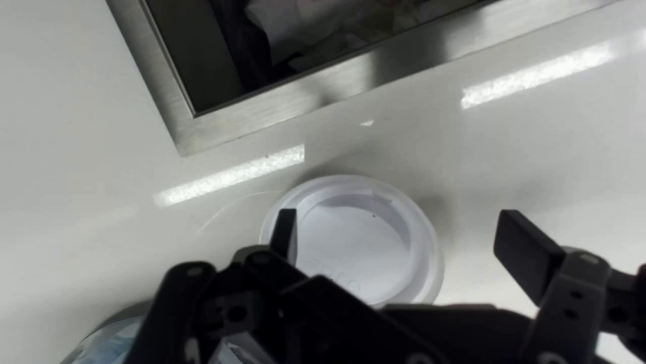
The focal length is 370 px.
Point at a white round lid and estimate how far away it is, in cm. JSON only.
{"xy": [353, 247], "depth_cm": 20.0}
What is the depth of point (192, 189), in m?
0.20
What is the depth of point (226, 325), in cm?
11.4
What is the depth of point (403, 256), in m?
0.20
